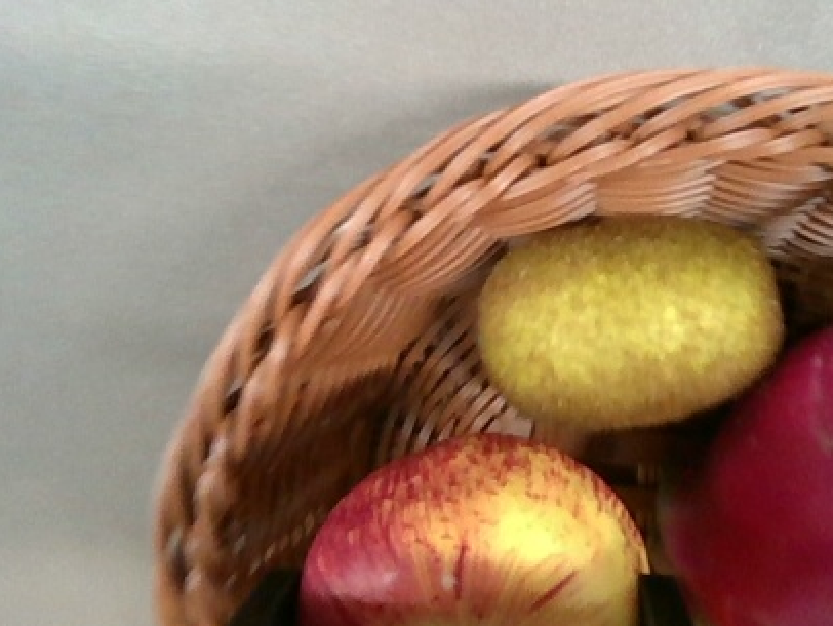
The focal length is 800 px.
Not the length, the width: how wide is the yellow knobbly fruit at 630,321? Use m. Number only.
0.044
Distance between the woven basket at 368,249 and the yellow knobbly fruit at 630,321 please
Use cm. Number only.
5.3
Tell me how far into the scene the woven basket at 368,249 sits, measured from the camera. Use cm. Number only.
15.2
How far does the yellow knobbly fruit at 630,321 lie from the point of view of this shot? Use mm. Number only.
158
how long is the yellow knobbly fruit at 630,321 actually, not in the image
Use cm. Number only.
6.3
